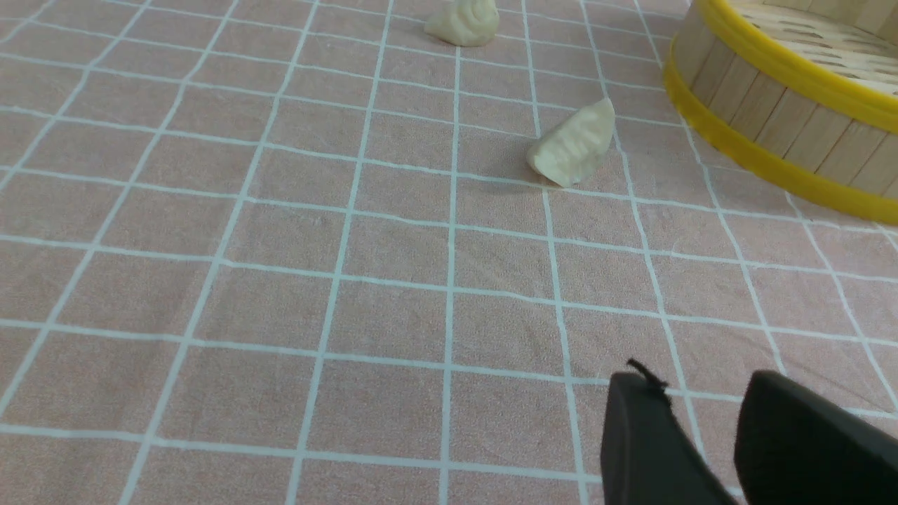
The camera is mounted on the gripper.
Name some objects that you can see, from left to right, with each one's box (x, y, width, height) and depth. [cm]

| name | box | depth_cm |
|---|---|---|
| white seashell | [527, 97, 88, 90] | 34.3 |
| round wooden basket | [664, 0, 234, 224] | 32.8 |

